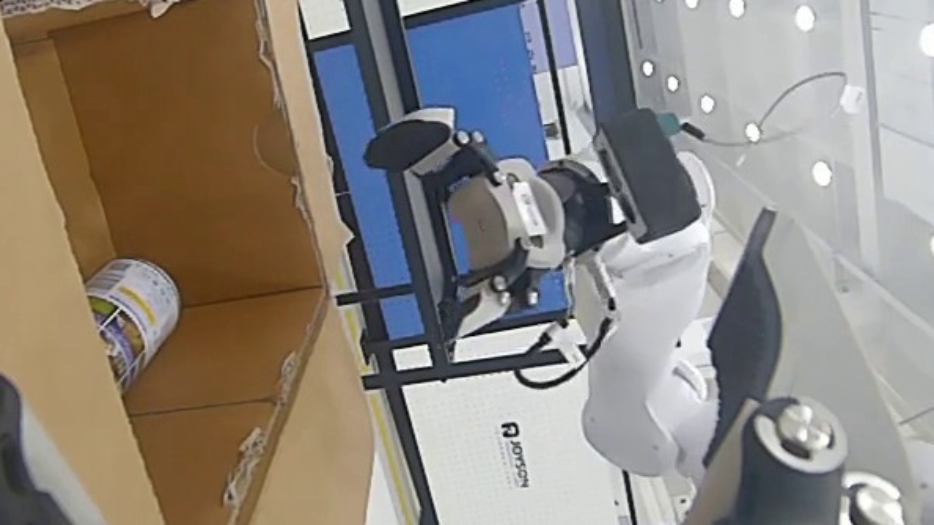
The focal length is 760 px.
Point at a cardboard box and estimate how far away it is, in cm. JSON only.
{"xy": [118, 95], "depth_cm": 52.6}
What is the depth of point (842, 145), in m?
5.445
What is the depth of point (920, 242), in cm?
497.5
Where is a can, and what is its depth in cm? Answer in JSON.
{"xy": [132, 302], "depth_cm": 44.6}
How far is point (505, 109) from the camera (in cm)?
322.9
